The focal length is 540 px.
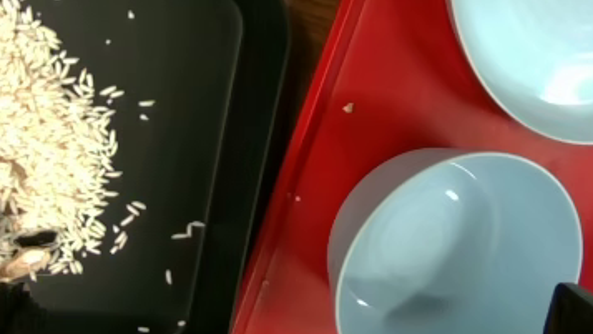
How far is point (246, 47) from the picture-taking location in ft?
0.725

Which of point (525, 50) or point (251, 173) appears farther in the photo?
point (525, 50)

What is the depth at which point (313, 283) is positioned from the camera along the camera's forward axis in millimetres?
271

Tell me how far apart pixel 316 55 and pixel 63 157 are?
4.43 inches

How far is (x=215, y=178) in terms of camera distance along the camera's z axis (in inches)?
9.41

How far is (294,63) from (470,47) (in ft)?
0.266

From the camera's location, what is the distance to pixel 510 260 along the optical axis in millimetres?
277

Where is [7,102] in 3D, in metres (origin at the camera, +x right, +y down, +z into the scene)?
(-0.109, -0.024, 0.201)

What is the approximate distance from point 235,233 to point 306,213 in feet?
0.152

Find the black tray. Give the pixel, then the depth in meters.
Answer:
(198, 70), 0.223 meters

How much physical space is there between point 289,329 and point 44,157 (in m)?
0.143

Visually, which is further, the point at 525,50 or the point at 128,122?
the point at 525,50

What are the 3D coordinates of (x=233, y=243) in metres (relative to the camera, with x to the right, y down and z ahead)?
(-0.025, 0.030, 0.221)

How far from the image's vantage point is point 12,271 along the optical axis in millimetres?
226

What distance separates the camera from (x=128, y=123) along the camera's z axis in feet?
0.727

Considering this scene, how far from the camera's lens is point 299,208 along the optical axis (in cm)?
25.6

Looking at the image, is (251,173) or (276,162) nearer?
(251,173)

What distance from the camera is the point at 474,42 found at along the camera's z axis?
24.4 centimetres
